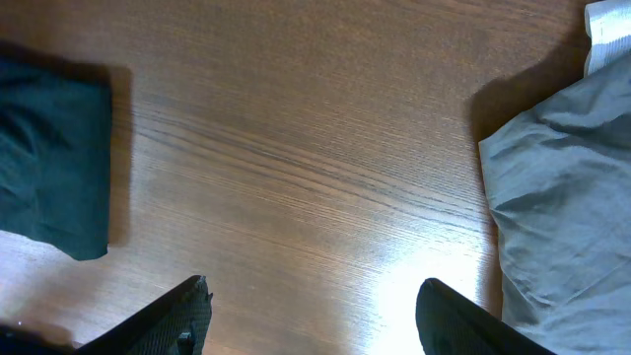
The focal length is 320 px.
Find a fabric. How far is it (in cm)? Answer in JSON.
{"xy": [55, 108], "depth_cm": 29.5}
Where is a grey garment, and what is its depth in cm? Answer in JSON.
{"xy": [555, 156], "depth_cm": 23.7}
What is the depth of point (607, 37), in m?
0.23
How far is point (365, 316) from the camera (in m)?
0.35
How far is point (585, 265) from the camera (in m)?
0.25
